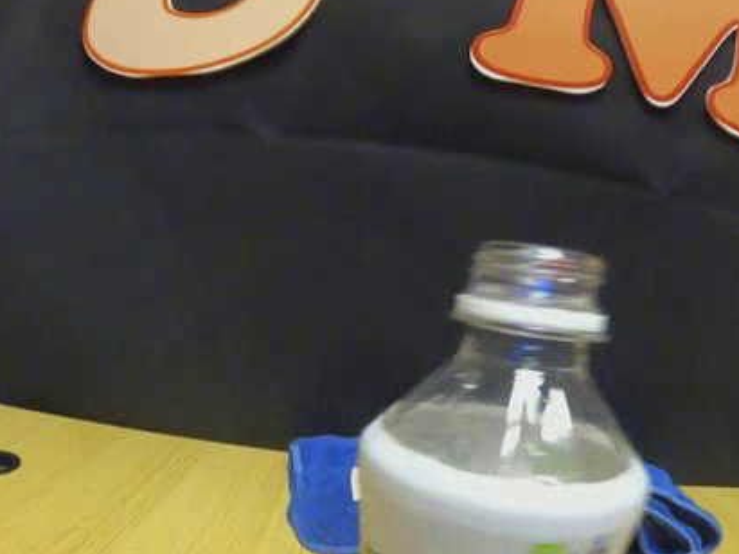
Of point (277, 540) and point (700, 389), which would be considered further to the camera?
point (700, 389)

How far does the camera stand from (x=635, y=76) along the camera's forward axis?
0.416 metres

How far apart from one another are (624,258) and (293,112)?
0.299 meters

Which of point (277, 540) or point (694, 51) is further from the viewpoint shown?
point (694, 51)

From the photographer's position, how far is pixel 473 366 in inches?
3.94

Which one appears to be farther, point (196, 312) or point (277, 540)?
point (196, 312)

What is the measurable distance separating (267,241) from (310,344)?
0.332ft

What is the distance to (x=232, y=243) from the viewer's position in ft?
1.521

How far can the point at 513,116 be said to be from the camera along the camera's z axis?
431 millimetres

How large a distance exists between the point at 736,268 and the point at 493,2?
334 millimetres

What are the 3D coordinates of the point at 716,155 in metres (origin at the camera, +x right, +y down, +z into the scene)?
(0.287, -0.132, 0.419)

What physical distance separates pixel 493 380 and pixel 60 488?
0.388m

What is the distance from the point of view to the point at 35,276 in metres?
0.487

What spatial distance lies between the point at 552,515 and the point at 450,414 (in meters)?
0.027

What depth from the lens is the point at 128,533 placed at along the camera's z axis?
30.5 centimetres

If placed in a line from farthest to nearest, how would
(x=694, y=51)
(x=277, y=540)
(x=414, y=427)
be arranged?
(x=694, y=51), (x=277, y=540), (x=414, y=427)

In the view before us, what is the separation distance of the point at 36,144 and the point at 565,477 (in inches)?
22.34

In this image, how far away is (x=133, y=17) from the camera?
47.3cm

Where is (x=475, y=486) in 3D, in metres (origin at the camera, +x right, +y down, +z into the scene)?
(0.016, 0.035, 0.079)

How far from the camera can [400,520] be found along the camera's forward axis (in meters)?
0.085

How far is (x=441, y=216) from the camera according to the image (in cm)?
44.5

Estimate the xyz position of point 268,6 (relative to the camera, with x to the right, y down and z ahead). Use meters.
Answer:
(-0.094, -0.275, 0.454)

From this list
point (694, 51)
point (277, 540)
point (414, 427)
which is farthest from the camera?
point (694, 51)
